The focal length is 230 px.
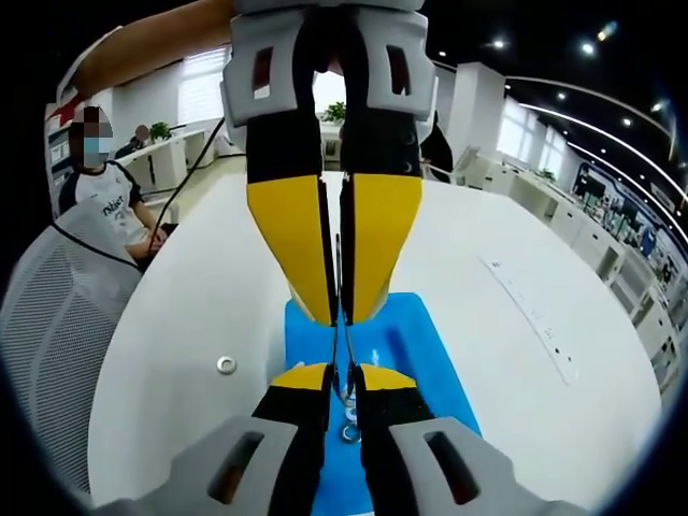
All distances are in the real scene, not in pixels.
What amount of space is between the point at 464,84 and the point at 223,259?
467.4 cm

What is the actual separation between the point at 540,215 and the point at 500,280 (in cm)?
298.3

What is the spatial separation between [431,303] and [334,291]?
0.231 meters

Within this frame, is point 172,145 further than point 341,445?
Yes

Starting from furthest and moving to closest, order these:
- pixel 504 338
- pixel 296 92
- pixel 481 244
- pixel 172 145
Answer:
pixel 172 145 > pixel 481 244 > pixel 504 338 > pixel 296 92

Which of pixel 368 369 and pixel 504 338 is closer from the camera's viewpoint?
pixel 368 369

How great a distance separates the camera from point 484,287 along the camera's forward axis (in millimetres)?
307

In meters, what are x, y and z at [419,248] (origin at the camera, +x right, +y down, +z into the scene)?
(0.123, -0.025, 0.371)

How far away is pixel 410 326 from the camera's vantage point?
0.676ft

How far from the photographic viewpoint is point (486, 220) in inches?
20.74

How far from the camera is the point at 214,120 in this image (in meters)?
3.197

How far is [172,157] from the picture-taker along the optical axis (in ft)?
7.368

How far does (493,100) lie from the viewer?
8.964 ft

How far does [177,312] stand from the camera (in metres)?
0.210

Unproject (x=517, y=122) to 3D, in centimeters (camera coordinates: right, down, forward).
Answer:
(366.8, -304.0, 311.9)

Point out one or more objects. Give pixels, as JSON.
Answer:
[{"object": "tweezers", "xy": [338, 312]}]

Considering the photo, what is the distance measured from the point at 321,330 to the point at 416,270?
17.7 centimetres

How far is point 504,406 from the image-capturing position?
0.157 m
